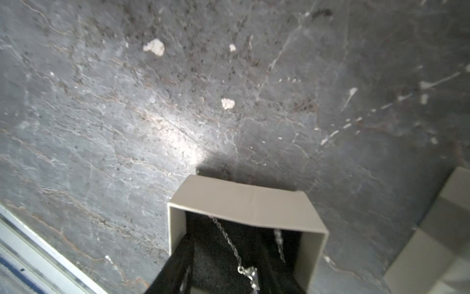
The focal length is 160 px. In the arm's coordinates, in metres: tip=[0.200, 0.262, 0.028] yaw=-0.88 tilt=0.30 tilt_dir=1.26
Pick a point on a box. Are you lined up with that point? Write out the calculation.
Box: at (417, 276)
Where the gripper would land: (238, 221)
Offset right in the image ≈ 0.109 m
Offset up in the image ≈ -0.023 m
Image right, in the arm's axes = (cos(yaw), sin(yaw)) = (cos(-0.88), sin(-0.88)) = (0.637, -0.771)
Image up, in the arm's axes = (-sin(yaw), cos(yaw)) = (0.771, 0.637)
Move = offset right × image right + offset up × image up = 0.109 × (0.637, -0.771) + (-0.023) × (0.771, 0.637) = (0.052, -0.099) m
Goal = tip + move = (0.200, 0.262) + (0.052, -0.099) = (0.252, 0.163) m
Distance to move = √(0.052² + (-0.099)²) = 0.112 m
Lined up (within 0.02 m)? 0.112 ≥ 0.02, so no
